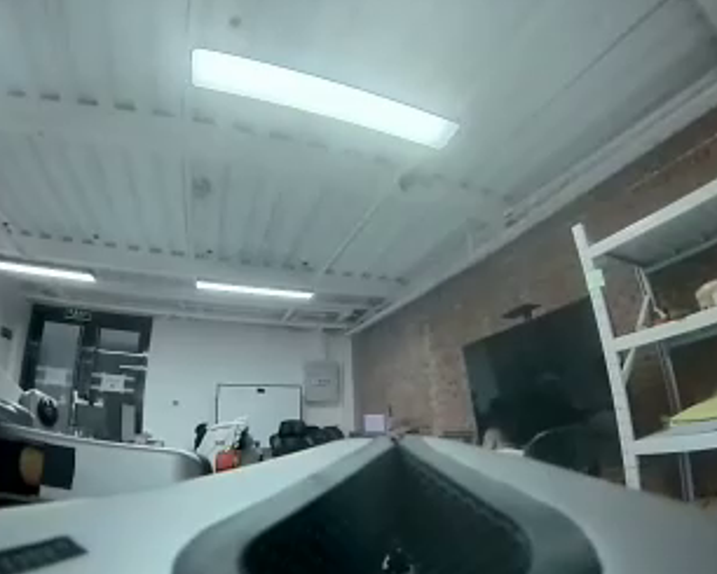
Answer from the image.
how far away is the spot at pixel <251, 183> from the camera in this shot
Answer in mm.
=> 2417 millimetres.
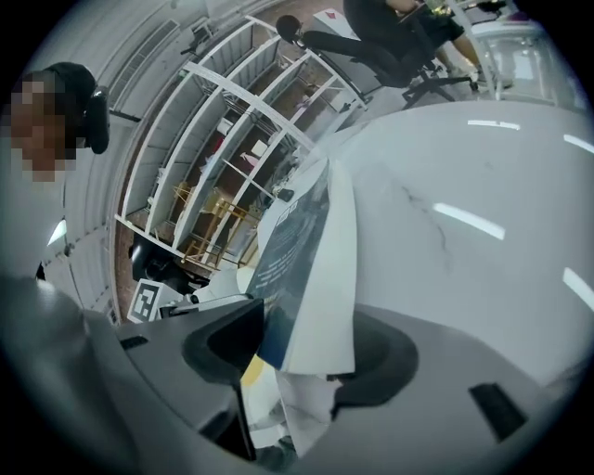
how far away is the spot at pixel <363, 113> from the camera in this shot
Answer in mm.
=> 1434 millimetres.
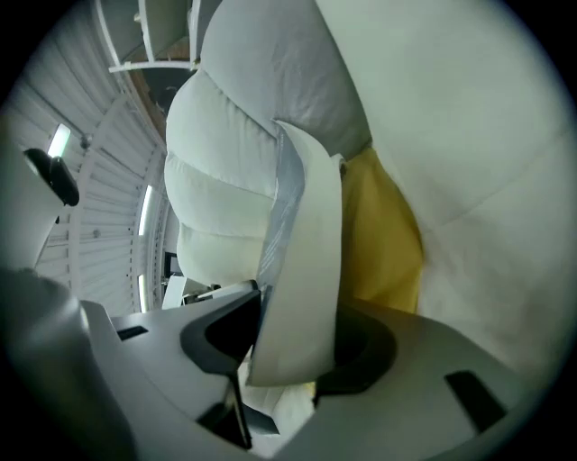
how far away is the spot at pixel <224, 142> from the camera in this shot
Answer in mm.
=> 210 millimetres.
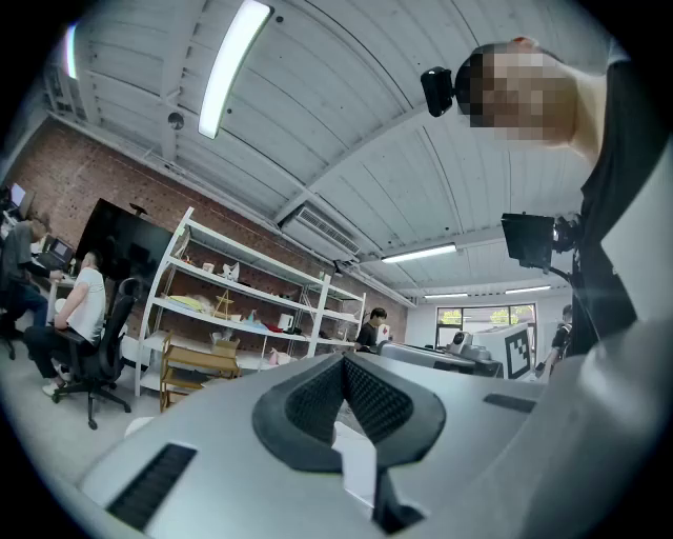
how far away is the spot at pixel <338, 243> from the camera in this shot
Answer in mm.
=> 2581 millimetres.
